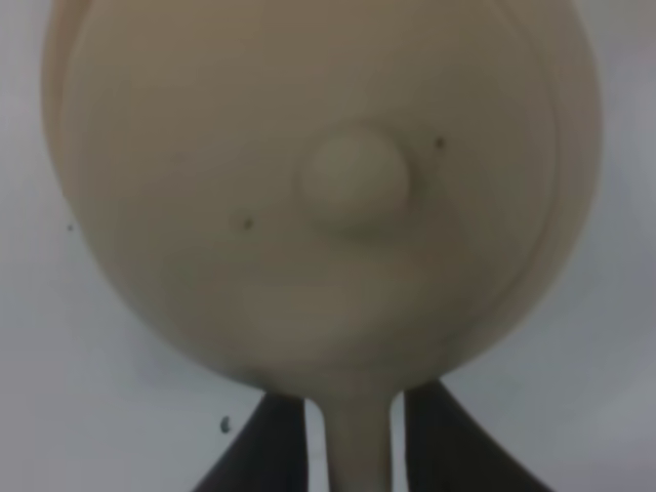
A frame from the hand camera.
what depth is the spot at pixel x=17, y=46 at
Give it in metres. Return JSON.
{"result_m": 0.136}
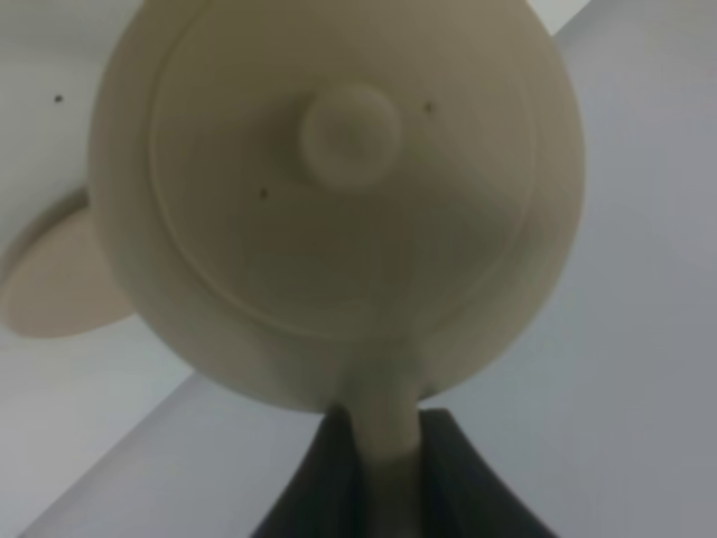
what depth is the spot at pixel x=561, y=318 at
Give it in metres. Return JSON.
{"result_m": 0.476}
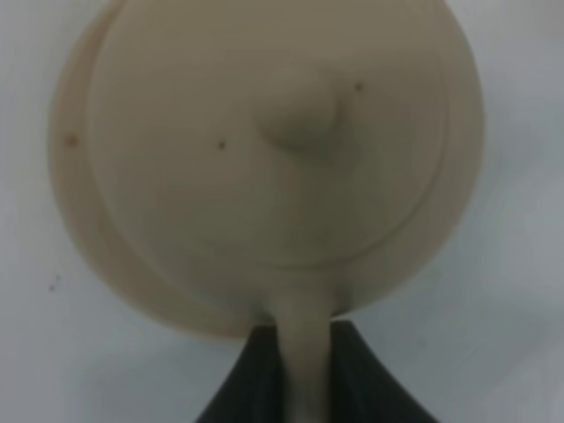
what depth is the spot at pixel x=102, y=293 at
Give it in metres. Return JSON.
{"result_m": 0.160}
